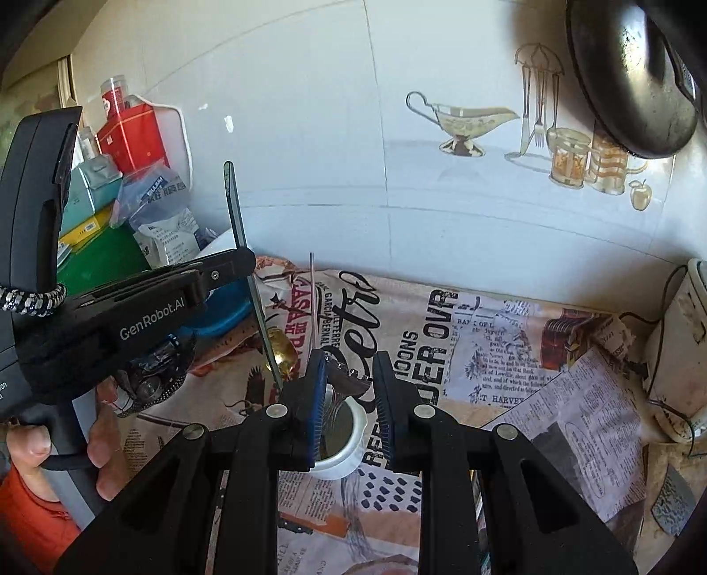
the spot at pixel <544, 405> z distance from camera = 0.276 meters.
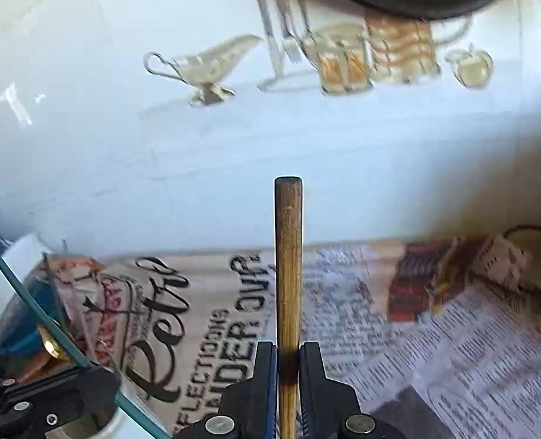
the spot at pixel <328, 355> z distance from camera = 0.377 meters.
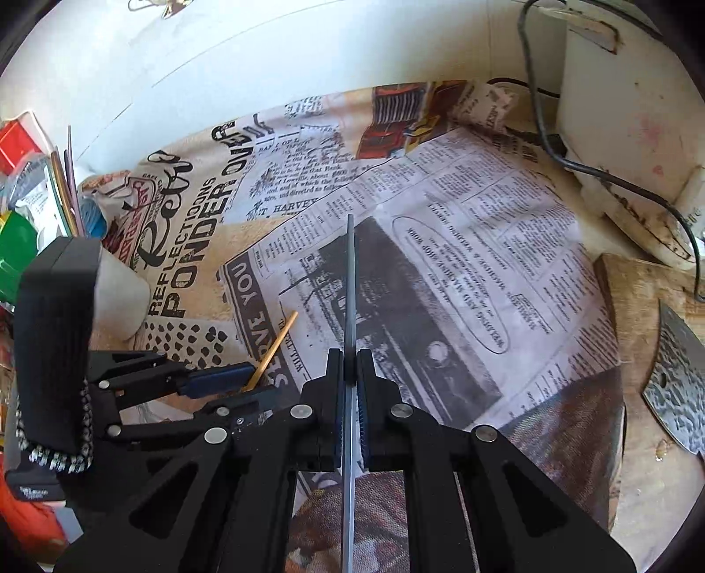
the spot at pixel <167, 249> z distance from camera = 0.292 meters.
